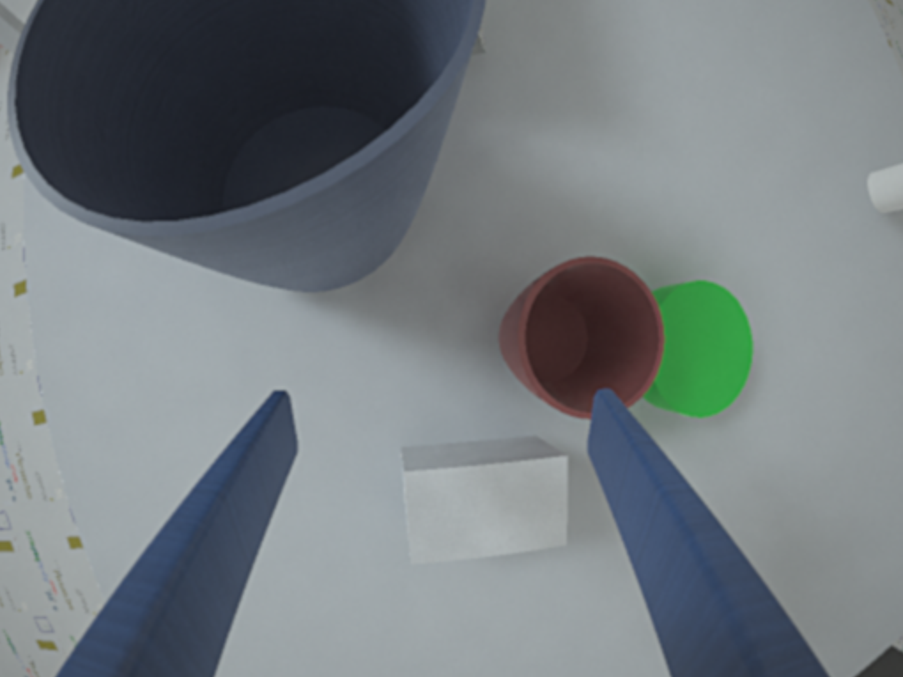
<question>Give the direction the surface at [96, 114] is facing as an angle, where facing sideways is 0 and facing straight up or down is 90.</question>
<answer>0 degrees</answer>
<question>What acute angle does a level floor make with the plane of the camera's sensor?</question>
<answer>8 degrees</answer>
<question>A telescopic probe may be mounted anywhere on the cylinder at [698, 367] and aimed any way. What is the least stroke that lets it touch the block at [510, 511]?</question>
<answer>54 mm</answer>
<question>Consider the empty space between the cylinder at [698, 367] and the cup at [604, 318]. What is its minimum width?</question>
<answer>17 mm</answer>
